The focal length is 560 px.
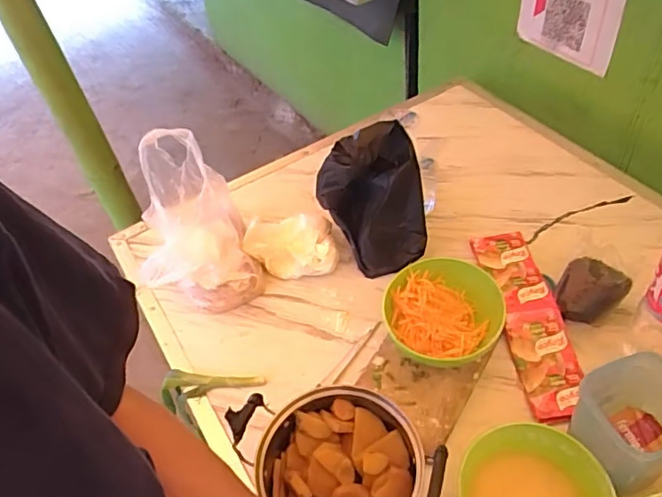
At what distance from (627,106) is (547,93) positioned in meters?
0.184

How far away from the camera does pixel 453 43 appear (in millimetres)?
1299

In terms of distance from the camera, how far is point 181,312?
0.864 metres

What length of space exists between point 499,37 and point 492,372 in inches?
29.85

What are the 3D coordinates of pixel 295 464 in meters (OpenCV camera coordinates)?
(-0.040, 0.250, 0.652)

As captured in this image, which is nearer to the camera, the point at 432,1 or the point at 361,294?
the point at 361,294

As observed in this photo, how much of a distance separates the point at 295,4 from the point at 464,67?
44.13 inches

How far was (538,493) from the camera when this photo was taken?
1.970 ft

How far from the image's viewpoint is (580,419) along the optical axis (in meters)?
0.606

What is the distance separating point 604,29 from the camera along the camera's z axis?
0.980m

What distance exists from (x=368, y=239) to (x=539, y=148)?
1.387 ft

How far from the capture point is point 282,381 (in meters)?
0.768

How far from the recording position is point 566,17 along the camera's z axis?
41.04 inches

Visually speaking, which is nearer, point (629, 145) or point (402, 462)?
point (402, 462)

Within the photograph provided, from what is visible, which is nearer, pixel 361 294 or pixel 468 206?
pixel 361 294

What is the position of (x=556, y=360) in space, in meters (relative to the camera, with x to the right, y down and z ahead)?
(0.300, 0.149, 0.749)

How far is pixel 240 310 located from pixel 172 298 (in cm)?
11.2

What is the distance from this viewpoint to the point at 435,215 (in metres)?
0.952

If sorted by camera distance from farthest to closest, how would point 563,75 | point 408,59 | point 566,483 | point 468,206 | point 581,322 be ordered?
point 408,59 → point 563,75 → point 468,206 → point 581,322 → point 566,483

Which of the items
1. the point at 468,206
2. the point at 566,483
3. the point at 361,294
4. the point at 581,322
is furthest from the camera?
the point at 468,206

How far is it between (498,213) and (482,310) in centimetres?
25.7

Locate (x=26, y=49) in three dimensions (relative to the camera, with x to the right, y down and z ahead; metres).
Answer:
(-0.646, -0.422, 1.195)

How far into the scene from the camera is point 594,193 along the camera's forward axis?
95.7 cm
